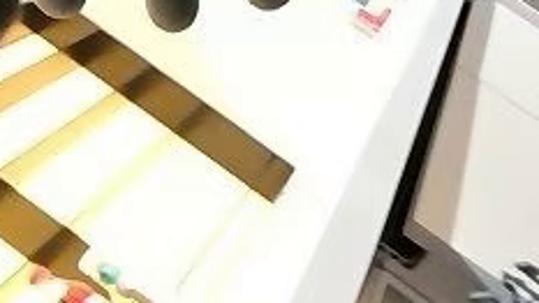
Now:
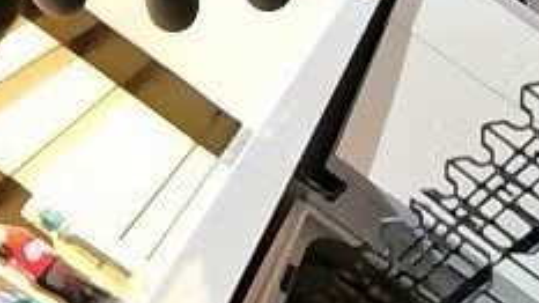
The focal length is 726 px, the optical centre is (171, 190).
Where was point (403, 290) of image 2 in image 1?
out of view
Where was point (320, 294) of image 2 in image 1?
out of view
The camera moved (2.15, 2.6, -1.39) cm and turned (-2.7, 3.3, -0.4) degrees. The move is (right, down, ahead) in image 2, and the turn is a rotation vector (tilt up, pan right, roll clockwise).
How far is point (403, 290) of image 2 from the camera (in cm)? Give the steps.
Match in image 1: out of view, so can't triangulate
Depth ≈ 49.7 cm
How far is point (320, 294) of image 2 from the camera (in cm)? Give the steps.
Match in image 1: out of view, so can't triangulate
Depth ≈ 52.5 cm
